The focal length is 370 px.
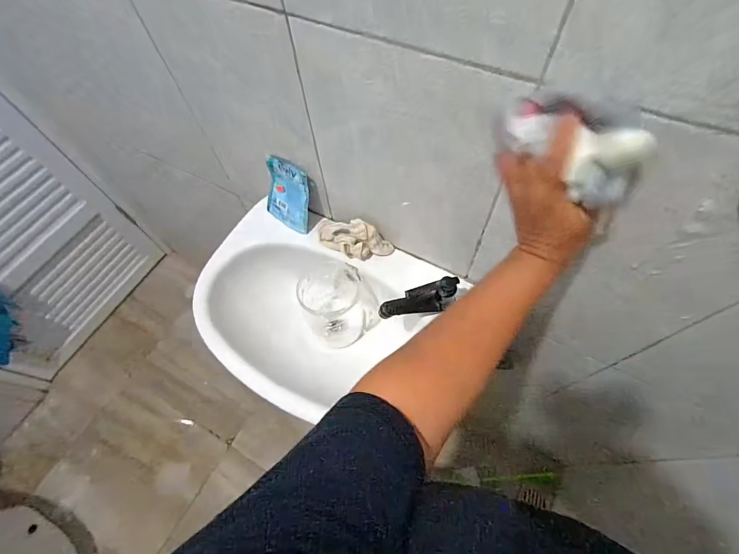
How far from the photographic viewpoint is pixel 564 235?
33.2 centimetres

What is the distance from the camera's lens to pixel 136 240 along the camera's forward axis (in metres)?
1.410

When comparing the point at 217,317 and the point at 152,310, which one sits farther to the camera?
the point at 152,310

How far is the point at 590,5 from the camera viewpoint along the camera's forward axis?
0.231 metres

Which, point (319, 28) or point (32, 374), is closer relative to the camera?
point (319, 28)

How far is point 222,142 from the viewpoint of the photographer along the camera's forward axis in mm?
651

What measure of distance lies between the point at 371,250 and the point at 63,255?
3.804ft

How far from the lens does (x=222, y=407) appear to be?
1.250 meters

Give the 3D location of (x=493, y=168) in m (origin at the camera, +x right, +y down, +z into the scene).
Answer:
(0.126, -0.109, 0.369)

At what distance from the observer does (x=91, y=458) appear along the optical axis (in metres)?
1.280

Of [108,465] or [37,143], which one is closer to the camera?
[37,143]

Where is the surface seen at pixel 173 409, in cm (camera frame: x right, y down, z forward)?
(-71.1, 48.0, 132.5)

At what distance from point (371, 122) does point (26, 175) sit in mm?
1104

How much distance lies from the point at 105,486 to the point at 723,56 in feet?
5.985

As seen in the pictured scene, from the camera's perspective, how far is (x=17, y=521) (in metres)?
1.167

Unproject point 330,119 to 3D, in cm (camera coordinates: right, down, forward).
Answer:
(-4.6, -18.7, 43.5)

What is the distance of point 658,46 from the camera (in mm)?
230

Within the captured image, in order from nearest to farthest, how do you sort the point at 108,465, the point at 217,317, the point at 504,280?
1. the point at 504,280
2. the point at 217,317
3. the point at 108,465

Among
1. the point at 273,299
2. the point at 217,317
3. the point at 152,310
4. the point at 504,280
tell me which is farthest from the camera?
the point at 152,310

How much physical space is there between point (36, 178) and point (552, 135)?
1301 mm

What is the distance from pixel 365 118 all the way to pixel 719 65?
288 millimetres

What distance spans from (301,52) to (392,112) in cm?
11.3

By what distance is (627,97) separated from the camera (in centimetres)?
25.5
